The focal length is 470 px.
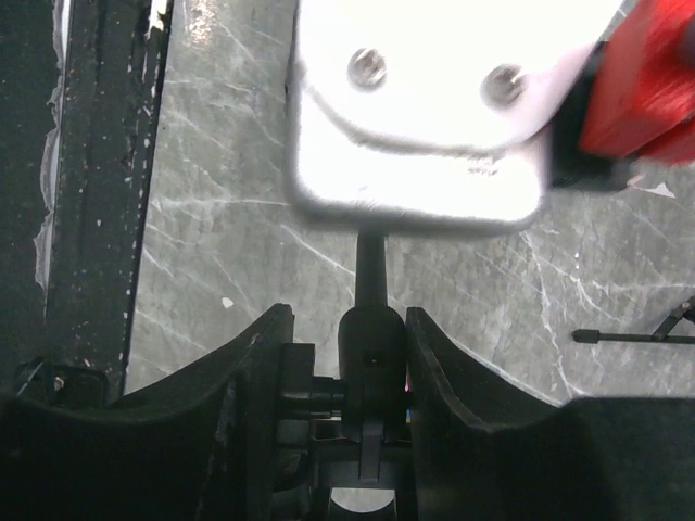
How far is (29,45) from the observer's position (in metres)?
0.332

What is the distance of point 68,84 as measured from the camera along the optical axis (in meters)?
0.343

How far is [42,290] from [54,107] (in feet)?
0.466

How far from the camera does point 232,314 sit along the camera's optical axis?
0.403 meters

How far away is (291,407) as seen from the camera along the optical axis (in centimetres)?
12.3

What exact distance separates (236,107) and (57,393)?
0.918ft

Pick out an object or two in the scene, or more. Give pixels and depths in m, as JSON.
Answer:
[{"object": "black joint", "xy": [371, 358], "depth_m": 0.133}]

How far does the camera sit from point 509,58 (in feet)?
0.239

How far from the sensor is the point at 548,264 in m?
0.410

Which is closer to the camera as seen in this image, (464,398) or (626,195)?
(464,398)

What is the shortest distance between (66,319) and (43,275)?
0.133 ft

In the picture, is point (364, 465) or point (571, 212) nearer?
point (364, 465)

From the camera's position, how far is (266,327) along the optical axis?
12.2 cm

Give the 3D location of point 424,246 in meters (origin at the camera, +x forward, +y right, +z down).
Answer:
(0.397, 0.065, -0.011)

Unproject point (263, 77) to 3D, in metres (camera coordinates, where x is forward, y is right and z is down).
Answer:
(0.352, -0.062, -0.136)

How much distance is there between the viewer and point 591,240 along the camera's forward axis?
1.332 feet

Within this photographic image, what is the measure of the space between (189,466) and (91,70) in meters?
0.361

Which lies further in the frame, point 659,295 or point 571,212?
point 659,295
